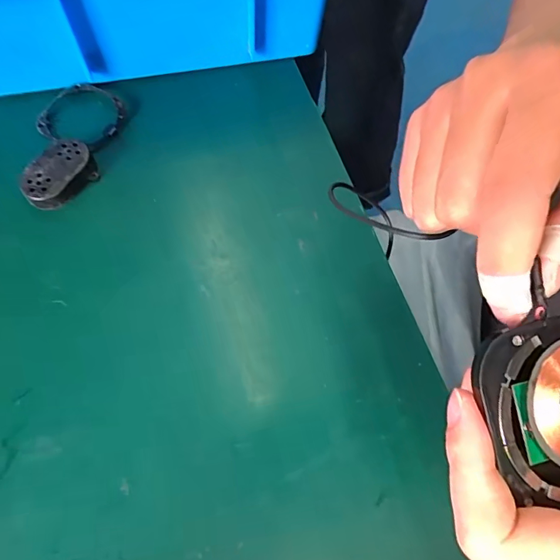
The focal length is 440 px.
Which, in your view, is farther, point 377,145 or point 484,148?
point 377,145

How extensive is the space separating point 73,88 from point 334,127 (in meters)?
0.470

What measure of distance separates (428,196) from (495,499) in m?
0.099

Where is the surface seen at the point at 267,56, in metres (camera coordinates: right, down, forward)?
(-0.010, -0.190, 0.373)

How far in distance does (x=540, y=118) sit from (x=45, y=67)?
13.61 inches

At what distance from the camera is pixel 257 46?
0.359m

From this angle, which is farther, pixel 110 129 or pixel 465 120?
pixel 110 129

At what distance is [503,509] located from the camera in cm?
12.2

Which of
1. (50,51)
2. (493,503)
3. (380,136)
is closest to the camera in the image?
(493,503)

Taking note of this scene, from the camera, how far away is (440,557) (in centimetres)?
22.3

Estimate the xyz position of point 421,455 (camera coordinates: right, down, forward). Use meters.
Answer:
(0.078, 0.097, 0.242)

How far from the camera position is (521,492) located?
0.435 ft

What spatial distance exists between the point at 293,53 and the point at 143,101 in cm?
13.4

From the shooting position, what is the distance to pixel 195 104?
0.362m

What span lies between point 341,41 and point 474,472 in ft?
1.882

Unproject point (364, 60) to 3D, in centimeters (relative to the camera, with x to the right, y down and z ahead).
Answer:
(11.9, -31.2, 62.1)

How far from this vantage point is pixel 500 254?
132 millimetres

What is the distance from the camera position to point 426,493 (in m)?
0.235

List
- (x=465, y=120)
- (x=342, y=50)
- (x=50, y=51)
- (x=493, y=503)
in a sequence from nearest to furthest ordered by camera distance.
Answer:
(x=493, y=503) < (x=465, y=120) < (x=50, y=51) < (x=342, y=50)

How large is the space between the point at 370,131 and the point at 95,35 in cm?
57.1

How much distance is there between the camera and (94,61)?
1.106ft

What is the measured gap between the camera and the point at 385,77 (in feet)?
2.235

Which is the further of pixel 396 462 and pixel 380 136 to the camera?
pixel 380 136
